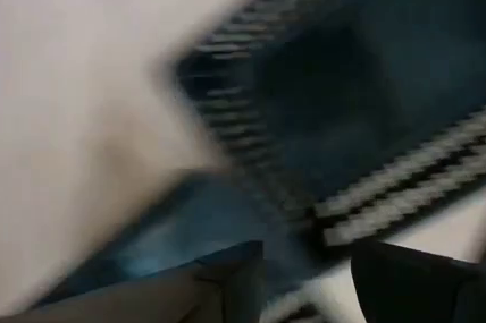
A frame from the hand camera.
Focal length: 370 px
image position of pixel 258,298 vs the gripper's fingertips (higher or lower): lower
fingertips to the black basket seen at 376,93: 123 millimeters
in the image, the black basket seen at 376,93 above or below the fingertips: above
